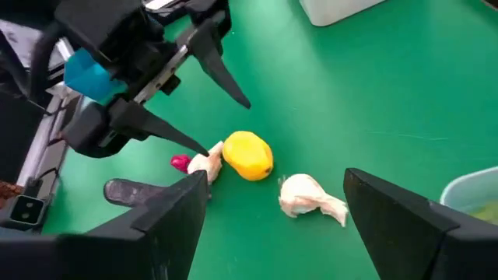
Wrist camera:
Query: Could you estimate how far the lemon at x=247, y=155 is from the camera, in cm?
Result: about 28.4 centimeters
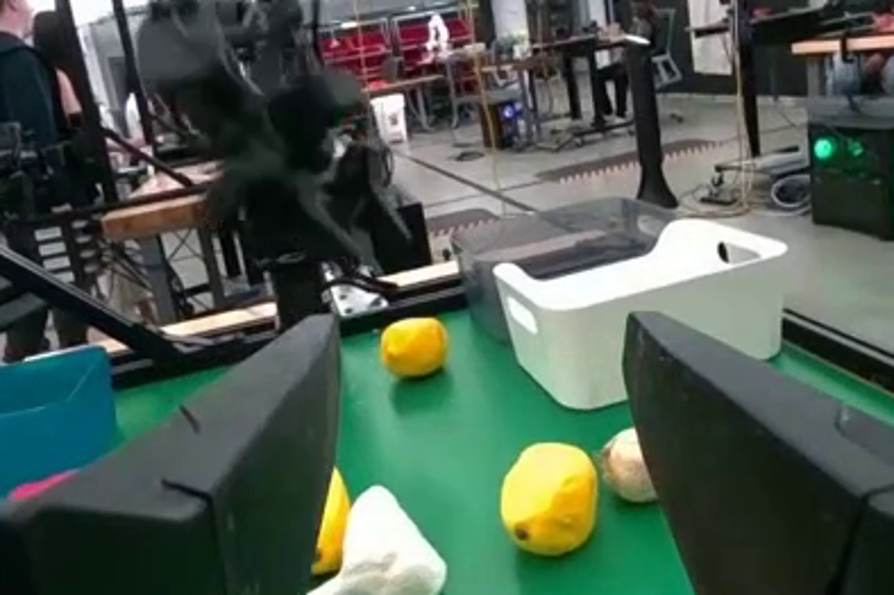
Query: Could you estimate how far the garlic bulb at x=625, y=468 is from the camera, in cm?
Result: about 41.1 centimeters
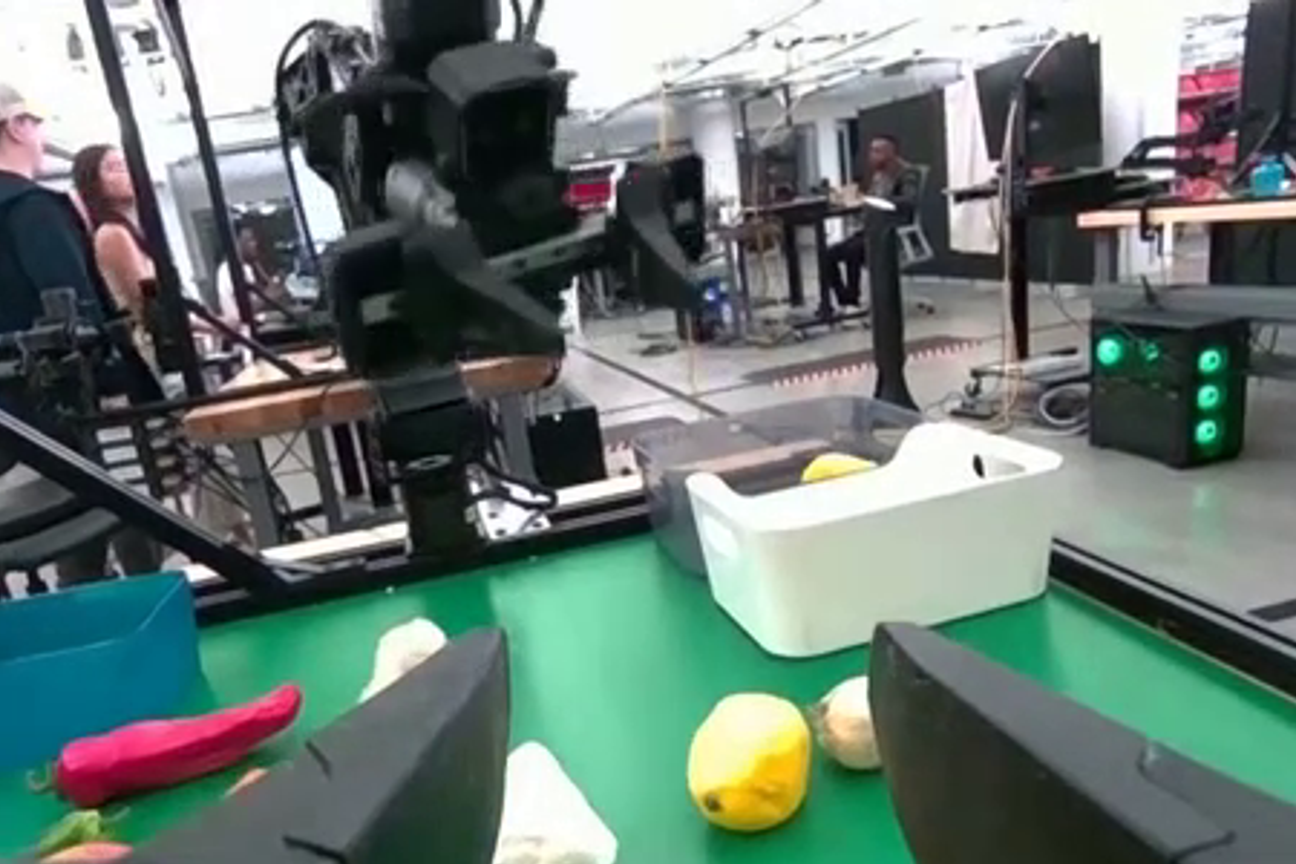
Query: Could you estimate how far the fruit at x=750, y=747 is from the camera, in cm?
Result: about 38.4 centimeters
